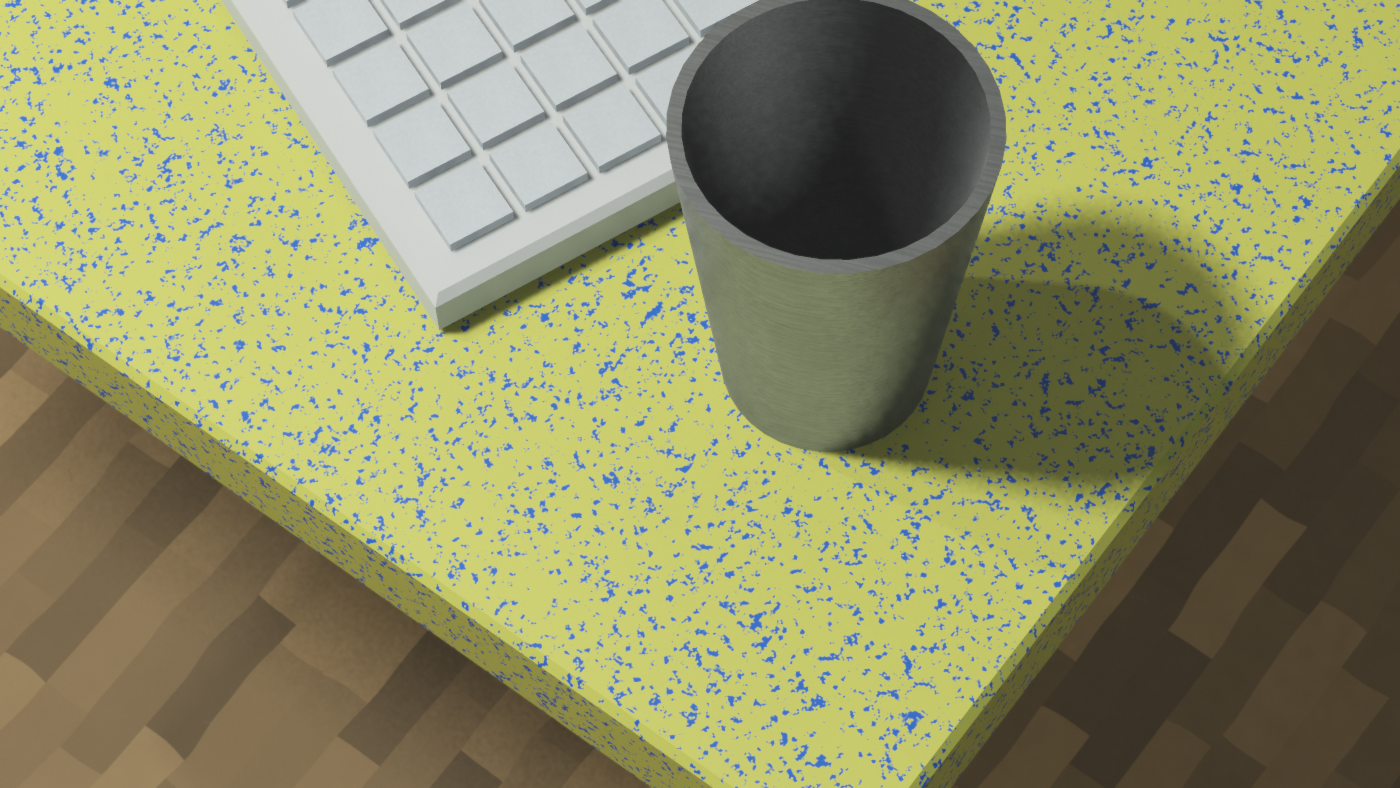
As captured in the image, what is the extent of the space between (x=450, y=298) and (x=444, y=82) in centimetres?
5.4

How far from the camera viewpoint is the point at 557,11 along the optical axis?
75.3cm

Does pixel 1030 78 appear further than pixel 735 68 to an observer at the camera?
Yes

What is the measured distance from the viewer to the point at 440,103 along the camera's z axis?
2.445ft

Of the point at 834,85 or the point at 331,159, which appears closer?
the point at 834,85

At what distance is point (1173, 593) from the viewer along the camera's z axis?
56.80 inches

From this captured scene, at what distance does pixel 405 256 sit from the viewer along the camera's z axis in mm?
728

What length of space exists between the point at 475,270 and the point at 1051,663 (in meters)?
0.745

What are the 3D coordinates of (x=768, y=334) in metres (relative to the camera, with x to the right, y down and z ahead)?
(0.014, -0.012, 0.666)

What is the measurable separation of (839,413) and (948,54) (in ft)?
0.277

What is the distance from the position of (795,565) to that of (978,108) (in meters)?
0.112

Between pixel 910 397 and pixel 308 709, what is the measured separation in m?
0.757

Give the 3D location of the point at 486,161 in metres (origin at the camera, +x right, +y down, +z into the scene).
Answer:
(-0.048, -0.052, 0.738)

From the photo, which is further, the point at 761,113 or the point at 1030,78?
the point at 1030,78

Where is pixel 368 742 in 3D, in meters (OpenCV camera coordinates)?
(-0.142, 0.149, 1.415)

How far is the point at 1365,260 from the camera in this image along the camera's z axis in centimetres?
152.0

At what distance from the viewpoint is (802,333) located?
65.9cm

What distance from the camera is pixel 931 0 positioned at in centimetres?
77.3

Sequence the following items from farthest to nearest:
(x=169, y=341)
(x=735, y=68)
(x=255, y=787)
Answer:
(x=255, y=787) → (x=169, y=341) → (x=735, y=68)

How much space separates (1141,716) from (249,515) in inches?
15.80

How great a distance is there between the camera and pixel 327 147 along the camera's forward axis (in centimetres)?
74.4

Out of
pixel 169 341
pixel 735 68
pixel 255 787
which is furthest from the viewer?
pixel 255 787

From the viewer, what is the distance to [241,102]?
0.763 meters
